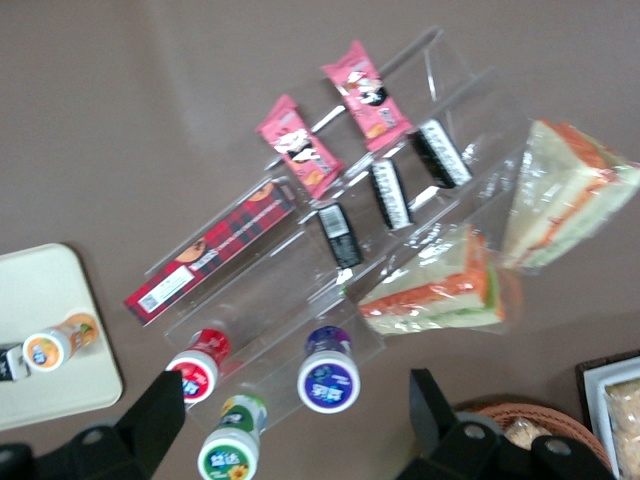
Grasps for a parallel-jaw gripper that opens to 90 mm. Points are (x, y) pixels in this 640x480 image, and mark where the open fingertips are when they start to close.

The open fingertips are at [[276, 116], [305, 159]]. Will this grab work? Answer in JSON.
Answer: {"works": false, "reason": "too_narrow"}

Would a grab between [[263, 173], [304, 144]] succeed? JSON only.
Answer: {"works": false, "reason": "finger_hits_object"}

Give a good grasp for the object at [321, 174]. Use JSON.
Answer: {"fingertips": [[260, 142], [324, 135]]}

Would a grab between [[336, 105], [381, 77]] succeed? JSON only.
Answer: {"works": true}

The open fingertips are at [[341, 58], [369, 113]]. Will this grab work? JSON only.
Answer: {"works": false, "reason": "finger_hits_object"}

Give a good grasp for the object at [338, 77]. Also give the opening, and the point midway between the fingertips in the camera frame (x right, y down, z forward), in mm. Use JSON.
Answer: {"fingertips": [[341, 116], [387, 84]], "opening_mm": 71, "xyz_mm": [51, -178, 489]}

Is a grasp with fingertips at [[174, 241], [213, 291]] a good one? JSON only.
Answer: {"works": true}

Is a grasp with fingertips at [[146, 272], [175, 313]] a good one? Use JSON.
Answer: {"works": false, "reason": "off_balance"}

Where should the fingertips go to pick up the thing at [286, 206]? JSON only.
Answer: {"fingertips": [[197, 231], [230, 270]]}

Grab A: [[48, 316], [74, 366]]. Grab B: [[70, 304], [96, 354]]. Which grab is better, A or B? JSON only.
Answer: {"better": "A", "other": "slips"}

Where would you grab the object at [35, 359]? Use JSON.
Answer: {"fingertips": [[43, 320], [75, 363]]}

